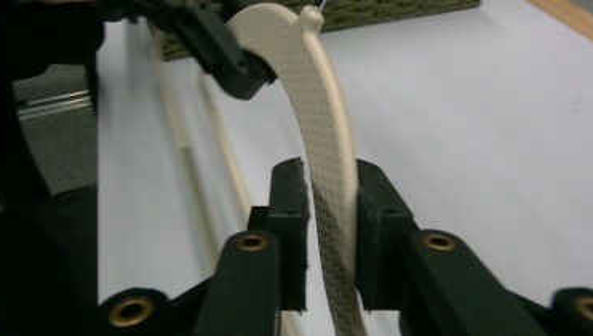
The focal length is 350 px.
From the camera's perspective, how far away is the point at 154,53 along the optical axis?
346 mm

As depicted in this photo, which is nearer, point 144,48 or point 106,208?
point 106,208

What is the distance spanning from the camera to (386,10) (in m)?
0.375

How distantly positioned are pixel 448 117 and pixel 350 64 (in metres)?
0.105

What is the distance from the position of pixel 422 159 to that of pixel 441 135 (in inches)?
1.32

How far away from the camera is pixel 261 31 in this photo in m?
0.126

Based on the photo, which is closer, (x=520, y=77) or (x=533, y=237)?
(x=533, y=237)

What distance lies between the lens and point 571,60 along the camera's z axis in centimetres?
34.8

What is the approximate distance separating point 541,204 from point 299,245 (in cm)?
23.3

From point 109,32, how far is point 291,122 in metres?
0.240

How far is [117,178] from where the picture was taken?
0.249 meters

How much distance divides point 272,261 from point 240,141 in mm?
214

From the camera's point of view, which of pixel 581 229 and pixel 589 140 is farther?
pixel 589 140

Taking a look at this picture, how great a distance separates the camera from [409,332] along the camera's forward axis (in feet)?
0.238

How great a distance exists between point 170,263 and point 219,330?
176mm

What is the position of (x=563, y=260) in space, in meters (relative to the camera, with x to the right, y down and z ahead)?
(0.165, 0.057, 0.215)

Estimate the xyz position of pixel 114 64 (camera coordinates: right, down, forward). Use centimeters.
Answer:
(-17.7, -10.0, 33.4)

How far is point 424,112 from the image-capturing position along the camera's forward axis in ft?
0.973

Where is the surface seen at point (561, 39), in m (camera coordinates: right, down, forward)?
(0.286, -0.139, 0.373)

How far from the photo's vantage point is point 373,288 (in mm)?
82

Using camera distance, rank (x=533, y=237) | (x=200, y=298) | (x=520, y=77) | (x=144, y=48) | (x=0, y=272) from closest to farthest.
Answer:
(x=200, y=298), (x=533, y=237), (x=0, y=272), (x=520, y=77), (x=144, y=48)

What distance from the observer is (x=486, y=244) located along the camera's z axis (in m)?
0.220

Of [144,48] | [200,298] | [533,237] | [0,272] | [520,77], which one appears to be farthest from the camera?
[144,48]
